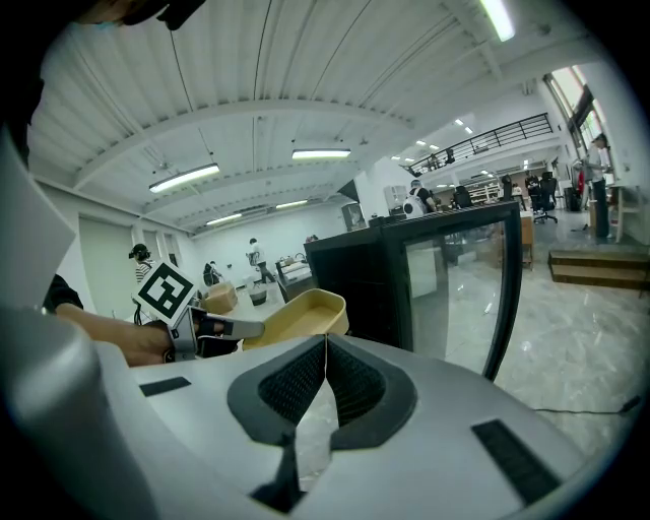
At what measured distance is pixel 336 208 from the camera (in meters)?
5.725

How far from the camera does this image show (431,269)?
0.261m

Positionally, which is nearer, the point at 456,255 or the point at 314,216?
the point at 456,255

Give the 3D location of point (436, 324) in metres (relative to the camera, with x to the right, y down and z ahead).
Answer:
(0.247, 0.148, 0.286)

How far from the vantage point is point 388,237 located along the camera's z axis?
233 mm

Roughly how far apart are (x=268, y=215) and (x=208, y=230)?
2.229m

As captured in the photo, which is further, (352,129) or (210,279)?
(210,279)

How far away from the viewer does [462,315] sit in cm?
29.0

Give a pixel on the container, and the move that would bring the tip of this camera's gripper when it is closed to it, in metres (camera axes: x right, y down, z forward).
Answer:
(296, 313), offset (-0.051, 0.053, 0.178)

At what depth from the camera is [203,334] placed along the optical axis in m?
0.159

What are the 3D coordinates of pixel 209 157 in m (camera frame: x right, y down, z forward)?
(-1.955, -1.696, 1.929)

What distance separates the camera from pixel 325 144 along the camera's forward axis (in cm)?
275.9

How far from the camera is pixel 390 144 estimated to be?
2.965m

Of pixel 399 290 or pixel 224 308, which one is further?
pixel 224 308

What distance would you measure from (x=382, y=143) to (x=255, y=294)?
469.5cm

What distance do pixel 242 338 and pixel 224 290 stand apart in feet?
13.368

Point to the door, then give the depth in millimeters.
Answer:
(458, 273), 272 millimeters

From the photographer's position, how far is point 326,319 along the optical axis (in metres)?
0.264

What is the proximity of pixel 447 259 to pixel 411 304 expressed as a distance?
0.383 feet
